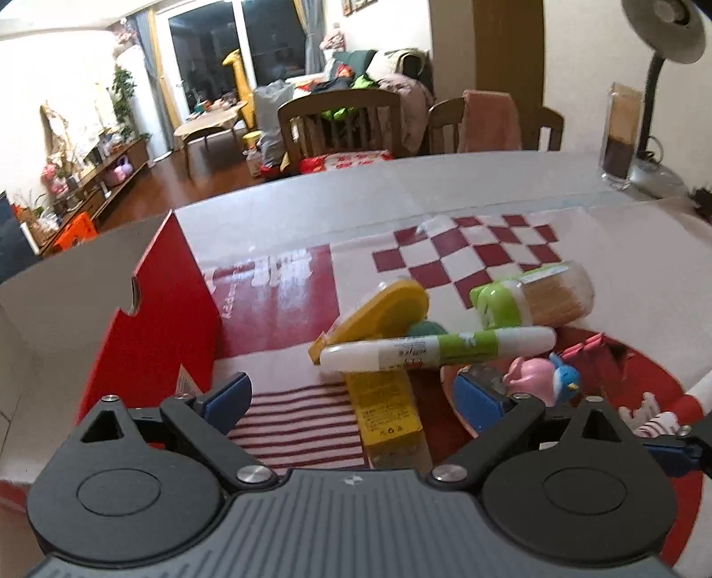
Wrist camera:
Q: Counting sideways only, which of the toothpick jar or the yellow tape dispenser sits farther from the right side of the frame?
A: the yellow tape dispenser
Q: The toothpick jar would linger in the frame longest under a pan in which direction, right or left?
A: right
